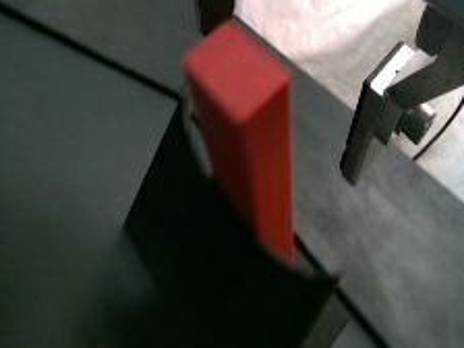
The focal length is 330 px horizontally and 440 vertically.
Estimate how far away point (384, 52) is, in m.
0.580
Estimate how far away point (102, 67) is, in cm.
40.8
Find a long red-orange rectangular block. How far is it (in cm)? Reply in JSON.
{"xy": [241, 94], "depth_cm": 12.0}
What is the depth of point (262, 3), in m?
0.726
